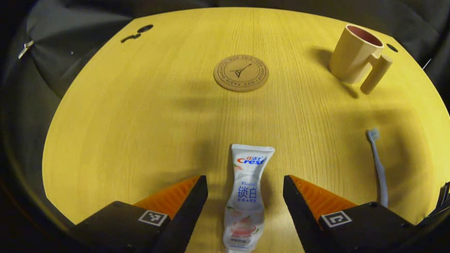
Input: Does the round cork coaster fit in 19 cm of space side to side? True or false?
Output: true
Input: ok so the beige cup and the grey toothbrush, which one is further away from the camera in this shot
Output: Ranking the beige cup and the grey toothbrush by depth, the farther comes out as the beige cup.
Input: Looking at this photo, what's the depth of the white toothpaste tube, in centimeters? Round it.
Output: From where the picture was taken, the white toothpaste tube is about 13 cm away.
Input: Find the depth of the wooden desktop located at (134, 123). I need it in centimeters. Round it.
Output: The distance between the lens and the wooden desktop is 19 cm.
